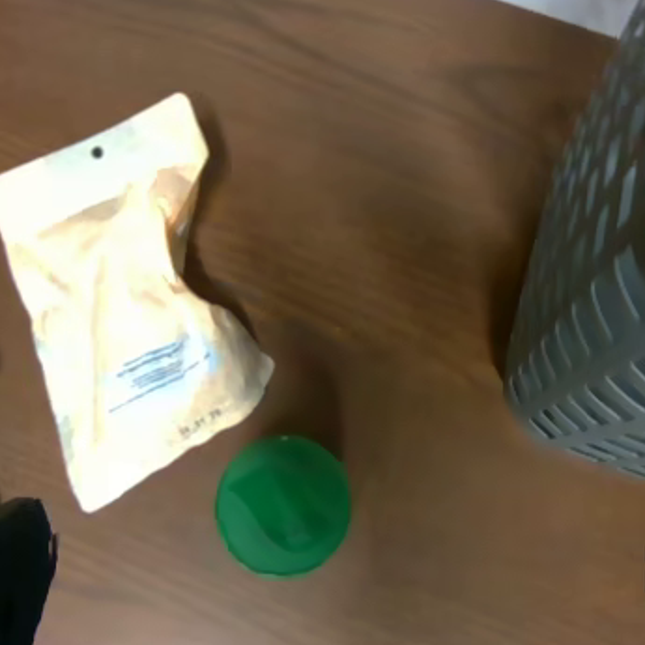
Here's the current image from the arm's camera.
Name the horizontal side of the gripper, as seen in the picture, where the green plastic lid is. left
The crinkled cream paper pouch: which way does the green plastic lid have to move to get there, right or left? left
Would the fingertips end up short of the crinkled cream paper pouch if the gripper moved forward exactly 4 inches? Return a boolean. true
In the image, to move the green plastic lid to the crinkled cream paper pouch, is the direction down or up? up
